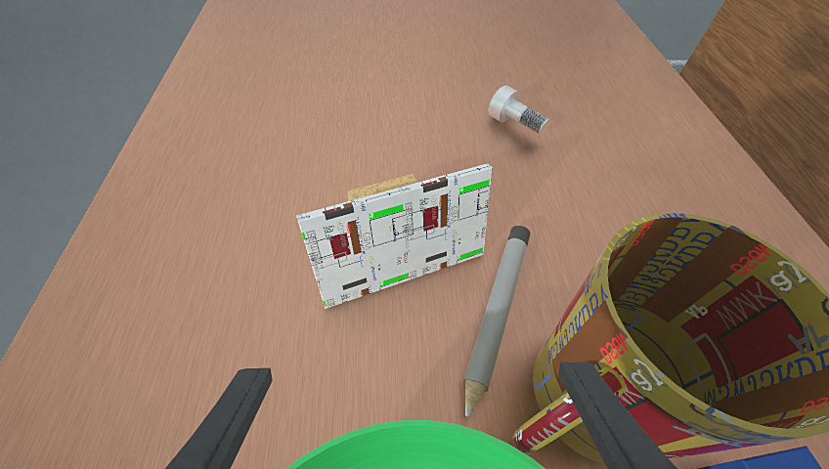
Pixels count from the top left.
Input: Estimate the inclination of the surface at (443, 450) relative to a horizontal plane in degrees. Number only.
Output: 68
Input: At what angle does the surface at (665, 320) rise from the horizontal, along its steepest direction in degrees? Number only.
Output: 87
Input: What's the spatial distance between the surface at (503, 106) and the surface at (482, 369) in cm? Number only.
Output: 24
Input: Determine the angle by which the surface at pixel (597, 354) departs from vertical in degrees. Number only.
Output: 3
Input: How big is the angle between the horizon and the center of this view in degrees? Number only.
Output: 53
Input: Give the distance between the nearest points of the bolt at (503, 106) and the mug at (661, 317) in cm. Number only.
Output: 18
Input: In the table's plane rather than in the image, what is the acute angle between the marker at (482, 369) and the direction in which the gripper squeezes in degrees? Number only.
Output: 67
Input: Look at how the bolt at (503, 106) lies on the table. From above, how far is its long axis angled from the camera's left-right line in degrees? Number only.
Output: 45
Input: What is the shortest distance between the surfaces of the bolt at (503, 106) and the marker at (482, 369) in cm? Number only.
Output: 11
